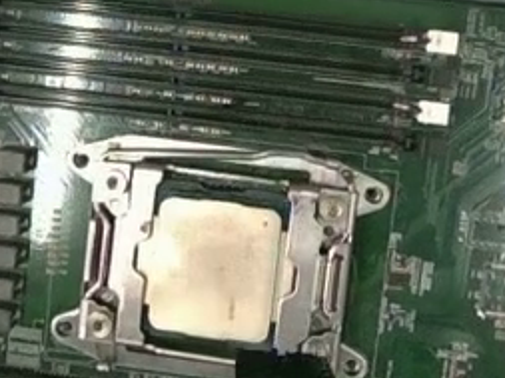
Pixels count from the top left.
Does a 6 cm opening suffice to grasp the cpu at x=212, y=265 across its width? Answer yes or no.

Yes.

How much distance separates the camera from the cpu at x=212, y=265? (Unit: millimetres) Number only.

249

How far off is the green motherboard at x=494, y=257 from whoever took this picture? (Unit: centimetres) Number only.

25.1

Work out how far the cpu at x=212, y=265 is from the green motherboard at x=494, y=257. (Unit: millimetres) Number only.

90

